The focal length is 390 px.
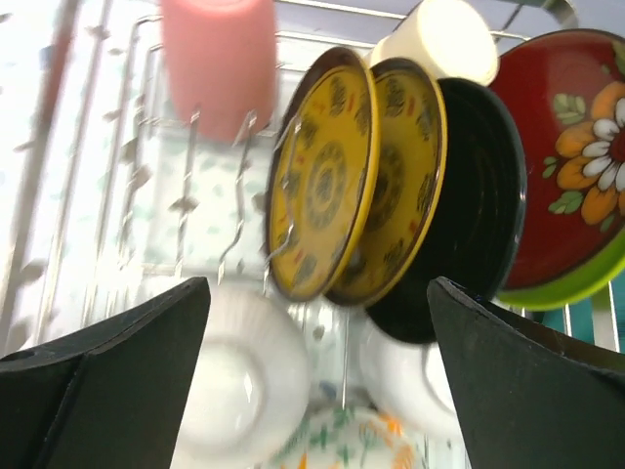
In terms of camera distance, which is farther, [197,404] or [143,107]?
[143,107]

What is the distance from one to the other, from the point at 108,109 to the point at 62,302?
6.02 inches

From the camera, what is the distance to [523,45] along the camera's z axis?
0.787 ft

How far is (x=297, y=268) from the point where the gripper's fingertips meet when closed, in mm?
80

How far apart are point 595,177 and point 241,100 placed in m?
0.205

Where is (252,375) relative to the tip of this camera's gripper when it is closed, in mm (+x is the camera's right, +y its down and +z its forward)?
(-33, 50, 44)

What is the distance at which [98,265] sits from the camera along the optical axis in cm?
28.0

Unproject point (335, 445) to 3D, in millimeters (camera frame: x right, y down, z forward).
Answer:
(9, 122, 228)

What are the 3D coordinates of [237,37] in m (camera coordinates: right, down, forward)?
(-0.043, -0.105, 0.198)

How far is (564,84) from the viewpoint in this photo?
0.722ft

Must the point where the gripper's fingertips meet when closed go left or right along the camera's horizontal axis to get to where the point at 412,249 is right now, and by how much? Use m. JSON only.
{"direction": "right", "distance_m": 0.043}

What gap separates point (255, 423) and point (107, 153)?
0.765ft

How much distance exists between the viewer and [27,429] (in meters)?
0.060

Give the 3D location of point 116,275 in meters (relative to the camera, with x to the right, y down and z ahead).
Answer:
(-0.150, 0.025, 0.281)

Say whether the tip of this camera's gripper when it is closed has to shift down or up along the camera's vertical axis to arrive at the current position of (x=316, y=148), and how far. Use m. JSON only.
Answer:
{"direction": "up", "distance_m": 0.073}

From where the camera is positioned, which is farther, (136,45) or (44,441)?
(136,45)

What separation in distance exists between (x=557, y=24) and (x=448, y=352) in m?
0.258

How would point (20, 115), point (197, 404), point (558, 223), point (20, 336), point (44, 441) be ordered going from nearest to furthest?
point (44, 441)
point (197, 404)
point (558, 223)
point (20, 336)
point (20, 115)

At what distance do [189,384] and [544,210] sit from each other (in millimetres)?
206

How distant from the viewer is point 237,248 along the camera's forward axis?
298 mm

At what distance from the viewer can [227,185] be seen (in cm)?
30.7

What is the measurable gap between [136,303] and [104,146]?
0.414 ft

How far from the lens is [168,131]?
0.308 m

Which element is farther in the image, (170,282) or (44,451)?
(170,282)

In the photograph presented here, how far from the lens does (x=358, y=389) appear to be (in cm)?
29.1

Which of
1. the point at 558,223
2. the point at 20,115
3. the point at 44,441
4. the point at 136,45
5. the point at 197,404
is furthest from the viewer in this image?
the point at 136,45

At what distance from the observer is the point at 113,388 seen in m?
0.083
